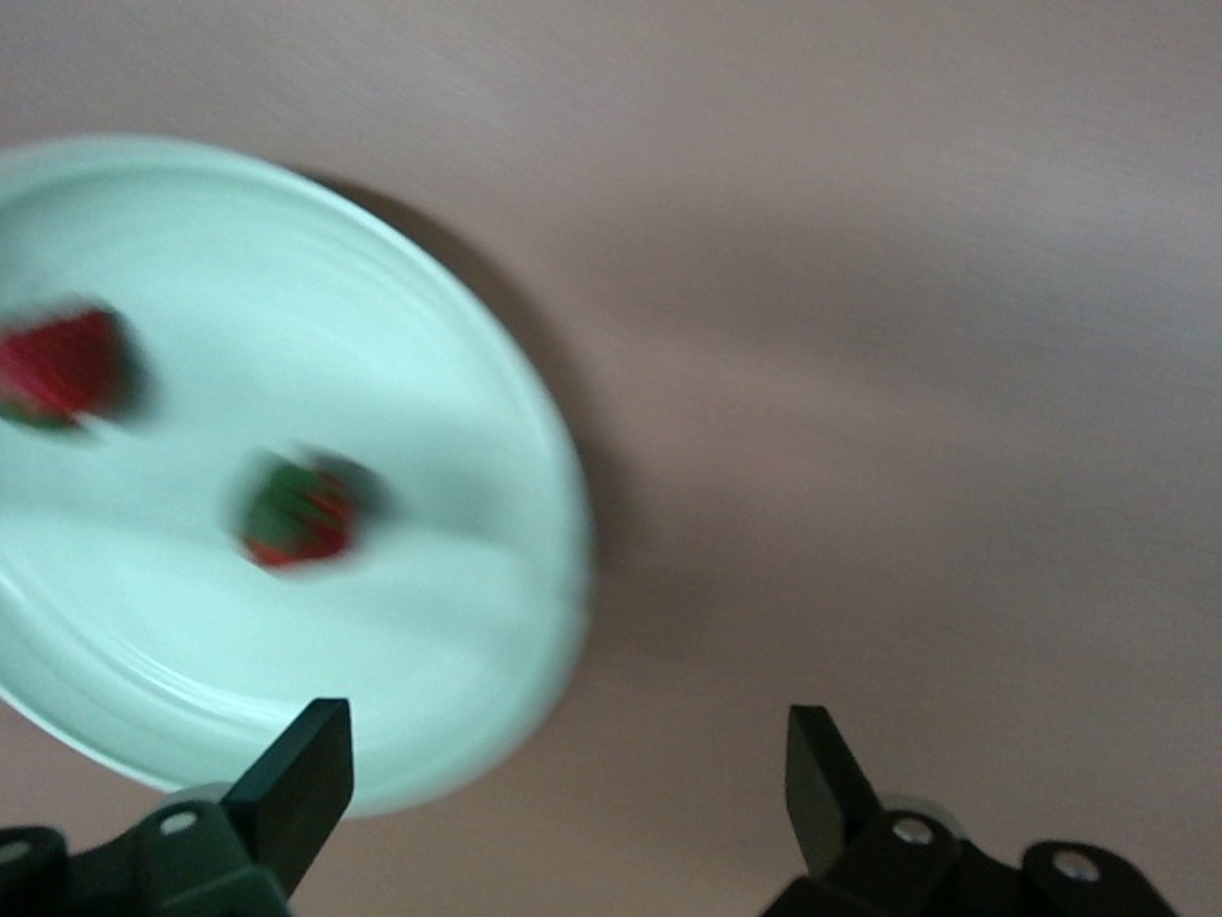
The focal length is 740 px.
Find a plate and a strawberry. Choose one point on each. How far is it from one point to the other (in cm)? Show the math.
Plate: at (294, 329), depth ≈ 19.7 cm
Strawberry: at (62, 363), depth ≈ 19.2 cm
Gap across the image ≈ 6.0 cm
Depth gap = 19.7 - 19.2 = 0.5 cm
Total distance = √(gap across the image² + depth gap²) = √(6.0² + 0.5²) = 6.0 cm
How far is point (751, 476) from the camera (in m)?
0.21
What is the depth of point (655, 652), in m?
0.23
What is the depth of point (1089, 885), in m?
0.09
